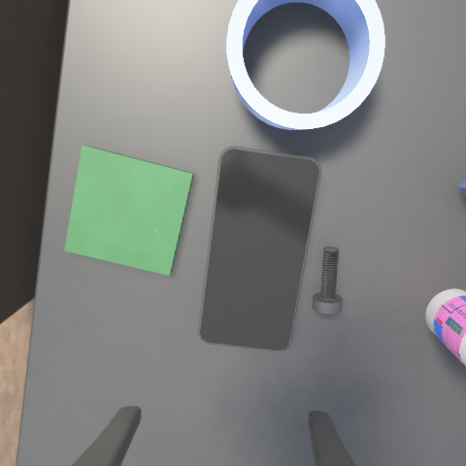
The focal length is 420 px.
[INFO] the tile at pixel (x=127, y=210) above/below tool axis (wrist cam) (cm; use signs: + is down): -3.0
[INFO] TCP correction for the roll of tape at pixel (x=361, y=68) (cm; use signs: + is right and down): +7.2, -12.4
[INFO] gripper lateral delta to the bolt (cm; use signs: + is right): +6.0
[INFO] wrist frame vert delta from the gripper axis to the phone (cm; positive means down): -0.1
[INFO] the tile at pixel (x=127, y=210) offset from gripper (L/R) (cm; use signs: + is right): -8.9
